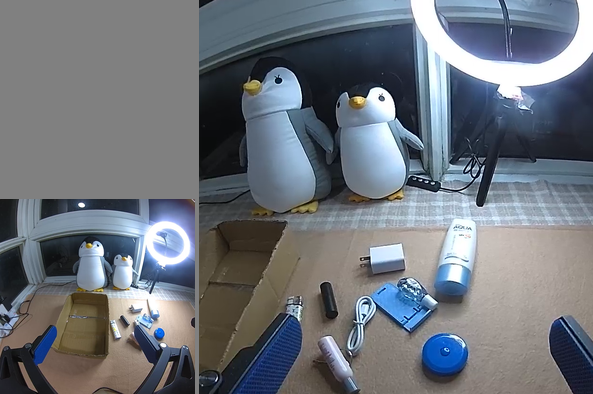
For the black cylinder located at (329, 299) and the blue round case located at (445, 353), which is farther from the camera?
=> black cylinder
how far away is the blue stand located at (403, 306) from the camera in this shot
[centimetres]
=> 34.4
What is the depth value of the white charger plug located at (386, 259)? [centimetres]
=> 39.4
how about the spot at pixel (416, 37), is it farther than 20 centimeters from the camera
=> yes
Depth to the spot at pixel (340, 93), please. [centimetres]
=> 57.3
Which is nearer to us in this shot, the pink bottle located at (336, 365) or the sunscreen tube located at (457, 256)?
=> pink bottle
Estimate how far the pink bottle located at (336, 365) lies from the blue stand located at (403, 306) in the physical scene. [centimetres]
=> 11.3
